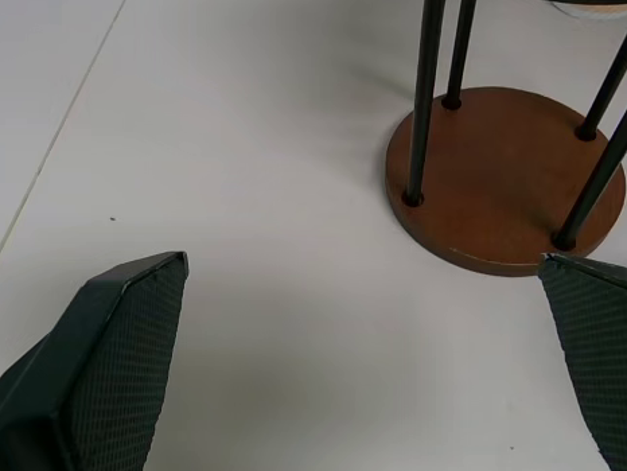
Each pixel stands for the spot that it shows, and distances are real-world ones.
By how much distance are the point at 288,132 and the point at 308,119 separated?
14 millimetres

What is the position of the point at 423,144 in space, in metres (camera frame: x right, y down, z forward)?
(0.040, -0.033, 0.195)

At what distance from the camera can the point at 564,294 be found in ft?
0.31

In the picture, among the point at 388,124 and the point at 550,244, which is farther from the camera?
the point at 388,124

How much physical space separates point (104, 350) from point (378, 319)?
0.16 meters

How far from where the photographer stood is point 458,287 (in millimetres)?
220

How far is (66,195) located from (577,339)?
0.25m

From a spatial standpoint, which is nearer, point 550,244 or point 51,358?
point 51,358

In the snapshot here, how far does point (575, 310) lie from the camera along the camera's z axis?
91 millimetres

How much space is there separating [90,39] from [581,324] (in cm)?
33.9

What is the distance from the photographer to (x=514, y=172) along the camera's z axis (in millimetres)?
239

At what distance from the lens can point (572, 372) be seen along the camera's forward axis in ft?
0.31

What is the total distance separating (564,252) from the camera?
0.715 ft

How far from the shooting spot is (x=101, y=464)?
66 mm

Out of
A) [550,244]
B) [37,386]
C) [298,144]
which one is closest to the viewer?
[37,386]

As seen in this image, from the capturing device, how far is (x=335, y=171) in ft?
0.84

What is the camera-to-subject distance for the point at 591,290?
0.09 metres

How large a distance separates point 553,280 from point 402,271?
0.13 m

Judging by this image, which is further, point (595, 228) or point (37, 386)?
point (595, 228)

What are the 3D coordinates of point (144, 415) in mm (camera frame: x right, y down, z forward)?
(-25, 27, 80)

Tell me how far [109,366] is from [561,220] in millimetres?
205

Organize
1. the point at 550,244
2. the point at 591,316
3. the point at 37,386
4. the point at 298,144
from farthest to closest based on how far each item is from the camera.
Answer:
the point at 298,144, the point at 550,244, the point at 591,316, the point at 37,386

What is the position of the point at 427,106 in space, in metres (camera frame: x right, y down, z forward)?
(0.039, -0.044, 0.181)
